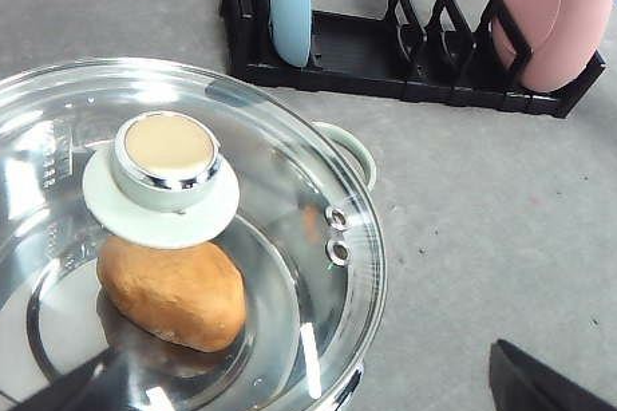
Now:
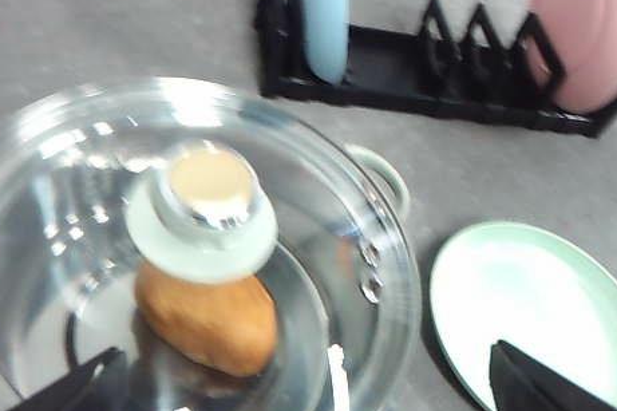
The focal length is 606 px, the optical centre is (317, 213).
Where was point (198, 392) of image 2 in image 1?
[168, 372]
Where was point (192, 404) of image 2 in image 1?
[161, 384]
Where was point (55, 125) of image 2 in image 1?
[12, 99]
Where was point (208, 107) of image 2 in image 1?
[169, 83]
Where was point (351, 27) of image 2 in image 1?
[317, 12]
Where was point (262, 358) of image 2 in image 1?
[232, 332]
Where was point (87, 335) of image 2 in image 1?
[52, 317]
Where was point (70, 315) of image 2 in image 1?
[33, 298]
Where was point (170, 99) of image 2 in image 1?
[131, 75]
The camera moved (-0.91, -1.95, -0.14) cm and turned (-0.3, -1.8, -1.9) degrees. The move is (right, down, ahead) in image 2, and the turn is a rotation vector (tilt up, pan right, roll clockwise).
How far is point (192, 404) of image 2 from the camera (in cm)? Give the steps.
Match in image 1: (161, 384)
Lens distortion: small
Without the rotation = (161, 384) rotated by (0.3, 1.8, 1.9) degrees = (176, 374)
Parallax in y = 374 - 404 = -30 px
Pixels from centre = 374 - 213 = 161 px
Depth = (focal length * move down - pixels from centre * move ahead) / parallax = (606 * (-1.95) - 161 * (-0.14)) / (-30) = (-1181.7 - (-22.54)) / (-30) = -1159.16 / (-30) = 38.6 cm
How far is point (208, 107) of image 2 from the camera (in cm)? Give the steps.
Match in image 1: (169, 83)
Lens distortion: small
Without the rotation = (169, 83) rotated by (0.3, 1.8, 1.9) degrees = (193, 76)
Parallax in y = 76 - 107 = -31 px
Pixels from centre = 76 - 213 = -137 px
Depth = (focal length * move down - pixels from centre * move ahead) / parallax = (606 * (-1.95) - (-137) * (-0.14)) / (-31) = (-1181.7 - 19.18) / (-31) = -1200.88 / (-31) = 38.7 cm
